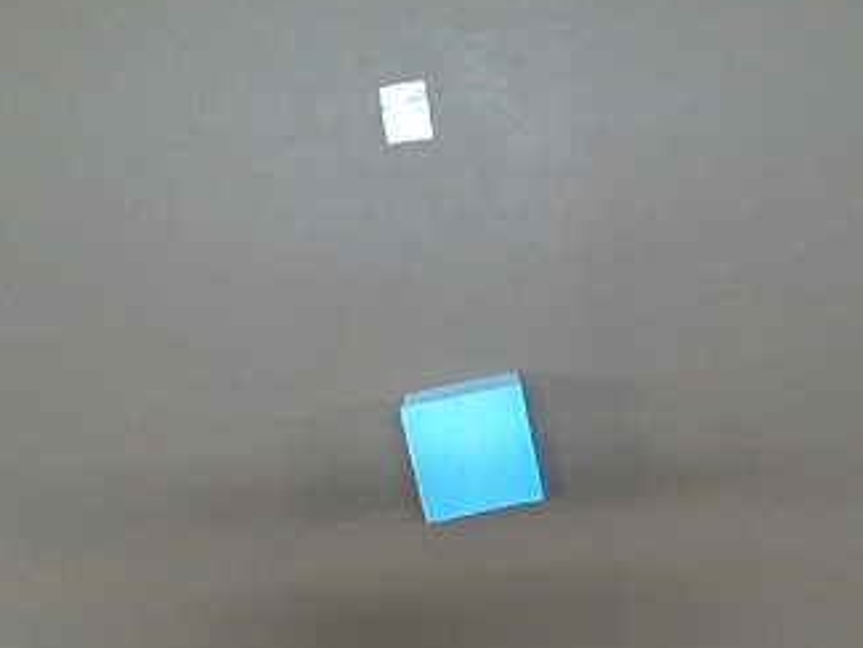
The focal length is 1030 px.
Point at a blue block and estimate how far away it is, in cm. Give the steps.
Position in the image: (466, 431)
Edge pixels: (457, 383), (485, 511)
Span in the image = √((485 − 457)² + (511 − 383)²) = 131 px
Physical span ≈ 6.9 cm
Distance from the camera = focal length × physical span ÷ span in the image = 1030 × 6.9 ÷ 131 = 54.3 cm
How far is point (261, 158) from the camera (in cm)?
53.7
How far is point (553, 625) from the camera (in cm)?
58.0
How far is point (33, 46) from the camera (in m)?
0.527
